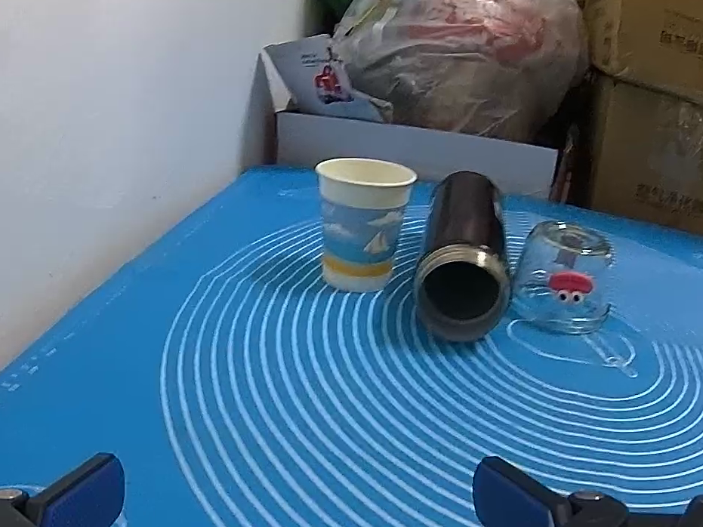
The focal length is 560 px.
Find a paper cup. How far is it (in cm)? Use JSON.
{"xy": [365, 196], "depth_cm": 37.4}
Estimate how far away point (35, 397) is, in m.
0.293
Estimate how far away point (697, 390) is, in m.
0.317
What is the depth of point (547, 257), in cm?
37.7
